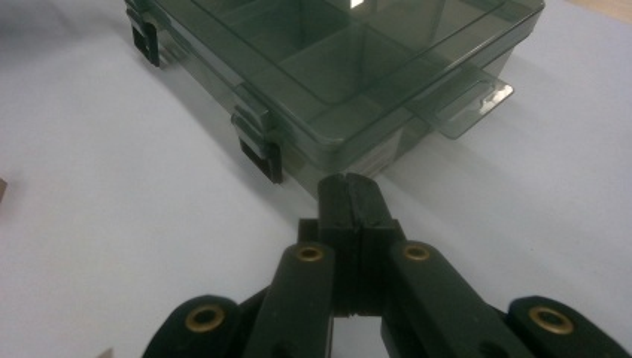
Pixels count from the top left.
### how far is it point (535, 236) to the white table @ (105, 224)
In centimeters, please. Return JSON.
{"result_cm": 18}

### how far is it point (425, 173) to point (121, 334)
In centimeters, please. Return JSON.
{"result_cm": 14}

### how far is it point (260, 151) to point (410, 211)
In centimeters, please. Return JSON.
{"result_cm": 7}

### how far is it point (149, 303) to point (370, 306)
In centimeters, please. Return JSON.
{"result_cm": 9}

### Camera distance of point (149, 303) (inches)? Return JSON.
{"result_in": 5}

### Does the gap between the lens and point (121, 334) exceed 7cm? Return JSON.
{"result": true}

